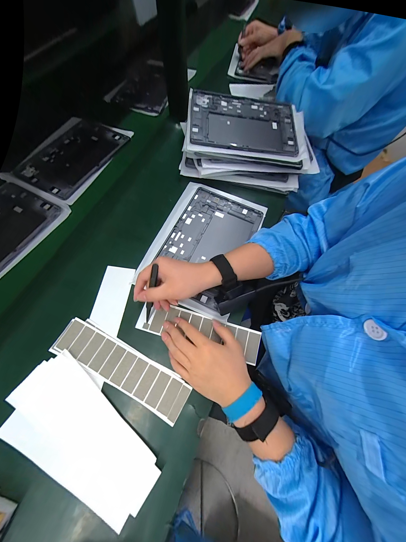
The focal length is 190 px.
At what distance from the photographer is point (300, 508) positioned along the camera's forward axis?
0.221 metres

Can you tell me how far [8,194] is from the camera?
1.481 ft

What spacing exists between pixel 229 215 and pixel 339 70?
42.4cm

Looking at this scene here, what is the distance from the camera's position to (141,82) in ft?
2.248

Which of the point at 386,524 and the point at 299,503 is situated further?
the point at 299,503

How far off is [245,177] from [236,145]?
0.072 meters

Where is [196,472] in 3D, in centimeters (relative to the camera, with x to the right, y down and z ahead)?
(-2.5, 83.5, 80.2)

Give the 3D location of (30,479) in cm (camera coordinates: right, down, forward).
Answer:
(-23.3, 28.2, 26.1)

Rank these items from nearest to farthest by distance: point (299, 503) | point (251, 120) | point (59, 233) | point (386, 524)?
point (386, 524), point (299, 503), point (59, 233), point (251, 120)

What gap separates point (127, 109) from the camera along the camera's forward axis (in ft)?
2.021

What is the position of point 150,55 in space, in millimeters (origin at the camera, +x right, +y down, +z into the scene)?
(-196, -809, 726)

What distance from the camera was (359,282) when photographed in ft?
0.696

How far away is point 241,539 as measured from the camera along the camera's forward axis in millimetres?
723

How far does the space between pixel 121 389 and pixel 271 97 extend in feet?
2.925

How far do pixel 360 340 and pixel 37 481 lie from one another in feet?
1.465

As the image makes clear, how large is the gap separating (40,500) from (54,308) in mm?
262

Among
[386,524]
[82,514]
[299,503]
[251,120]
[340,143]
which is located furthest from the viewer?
[340,143]

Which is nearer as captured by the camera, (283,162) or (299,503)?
(299,503)

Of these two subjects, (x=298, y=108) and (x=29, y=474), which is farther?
(x=298, y=108)

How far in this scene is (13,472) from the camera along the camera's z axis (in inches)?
10.24

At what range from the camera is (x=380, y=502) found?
6.23 inches

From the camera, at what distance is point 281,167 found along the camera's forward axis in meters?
0.453

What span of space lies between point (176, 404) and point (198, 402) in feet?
0.111
